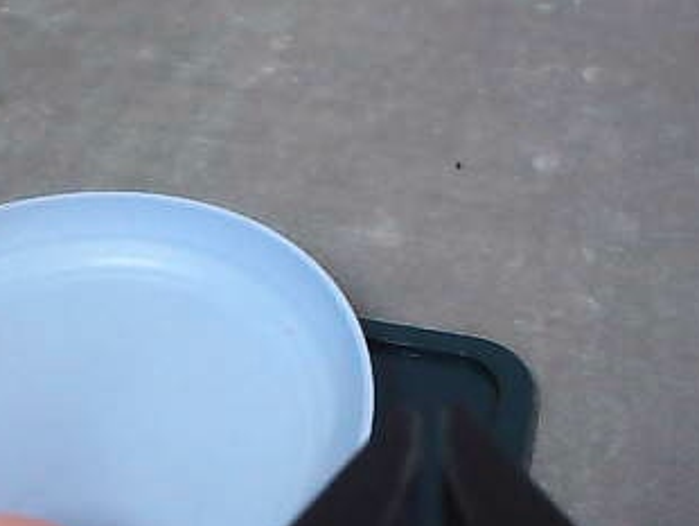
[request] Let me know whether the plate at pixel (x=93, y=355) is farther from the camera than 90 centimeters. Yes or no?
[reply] No.
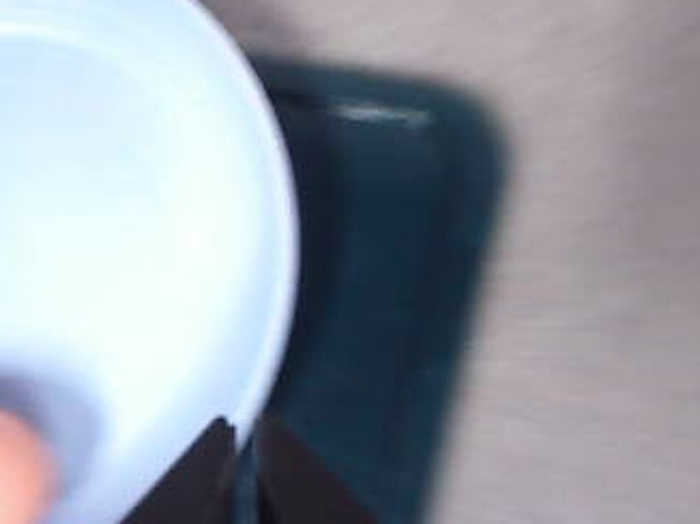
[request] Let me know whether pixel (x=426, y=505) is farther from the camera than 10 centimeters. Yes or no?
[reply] Yes.
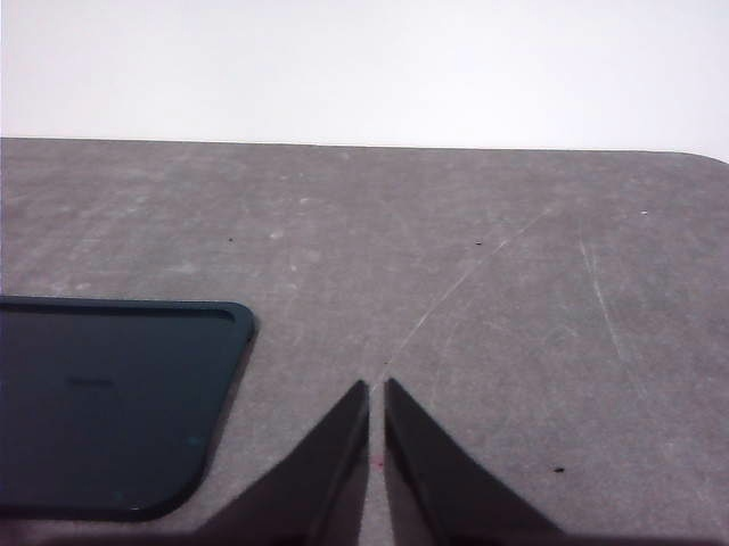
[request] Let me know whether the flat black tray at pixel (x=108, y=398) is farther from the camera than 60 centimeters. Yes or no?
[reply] No.
